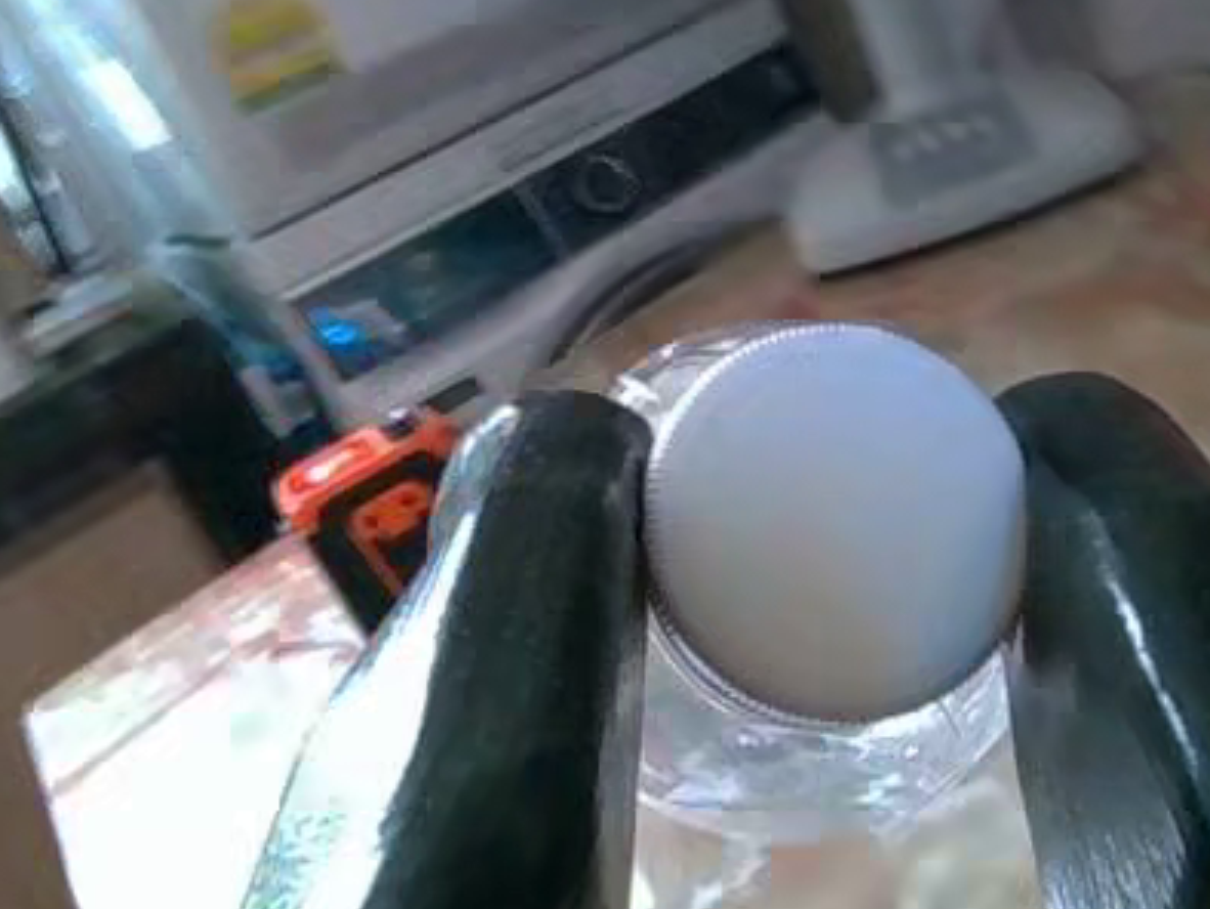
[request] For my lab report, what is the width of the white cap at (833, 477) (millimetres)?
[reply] 26 mm
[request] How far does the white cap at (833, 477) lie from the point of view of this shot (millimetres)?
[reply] 89 mm
